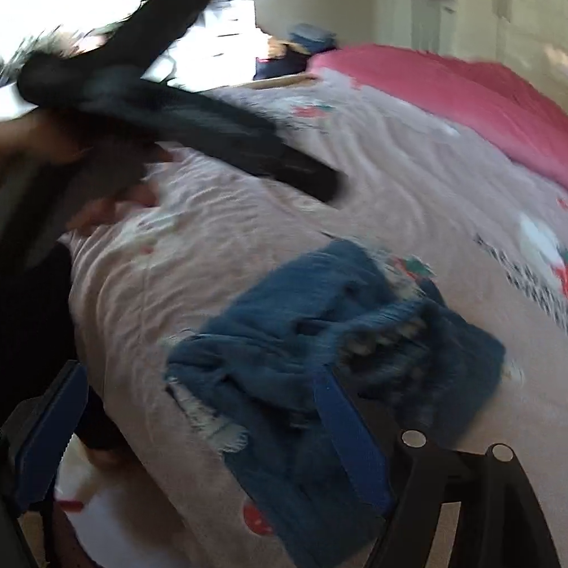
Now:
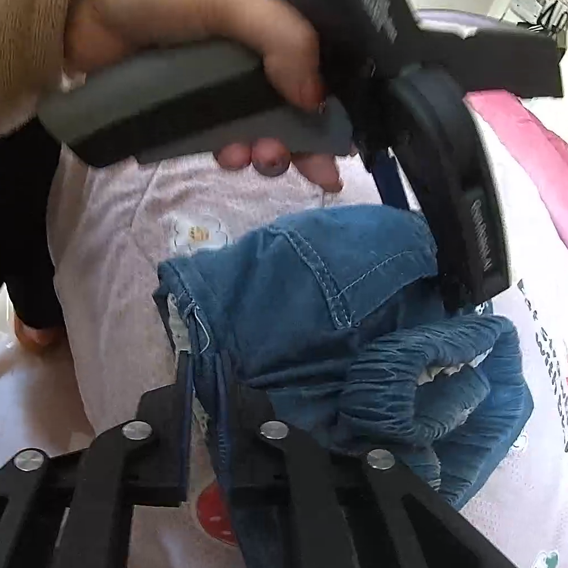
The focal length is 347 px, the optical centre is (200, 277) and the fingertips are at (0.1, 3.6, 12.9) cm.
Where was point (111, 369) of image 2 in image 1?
[162, 452]
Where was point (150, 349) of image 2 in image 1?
[180, 429]
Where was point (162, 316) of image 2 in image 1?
[179, 405]
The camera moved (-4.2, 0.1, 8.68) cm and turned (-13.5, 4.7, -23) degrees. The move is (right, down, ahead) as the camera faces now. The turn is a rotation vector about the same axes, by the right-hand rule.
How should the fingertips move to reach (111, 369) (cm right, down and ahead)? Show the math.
Match in image 1: (162, 452)
Lens distortion: too large to triangulate
Depth ≈ 17.4 cm
Right of the camera ≈ -4.7 cm
Down from the camera ≈ 4.9 cm
Offset = (right, down, depth) − fingertips = (-4.7, 4.9, 17.4) − (0.1, 3.6, 12.9) = (-4.8, 1.3, 4.5) cm
Between the fingers? no
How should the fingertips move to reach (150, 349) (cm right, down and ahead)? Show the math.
Match in image 1: (180, 429)
Lens distortion: too large to triangulate
Depth ≈ 16.5 cm
Right of the camera = (x − centre x) × depth ÷ focal length = (150 − 200) × 16.5 ÷ 347 = -2.4 cm
Down from the camera = (y − centre y) × depth ÷ focal length = (349 − 277) × 16.5 ÷ 347 = 3.4 cm
Offset = (right, down, depth) − fingertips = (-2.4, 3.4, 16.5) − (0.1, 3.6, 12.9) = (-2.5, -0.2, 3.6) cm
Between the fingers? no
